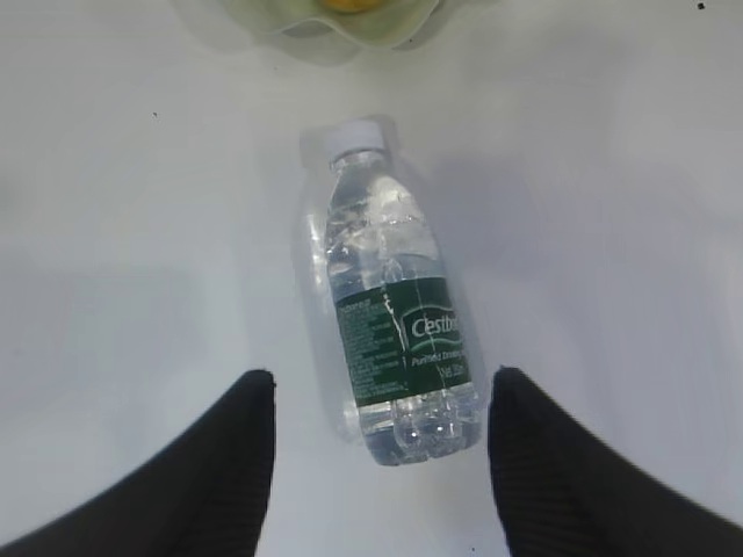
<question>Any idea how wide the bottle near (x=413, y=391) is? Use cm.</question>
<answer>~5.7 cm</answer>
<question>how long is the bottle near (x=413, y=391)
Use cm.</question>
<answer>~17.3 cm</answer>
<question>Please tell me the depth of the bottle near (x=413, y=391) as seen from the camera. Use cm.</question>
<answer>~26.0 cm</answer>
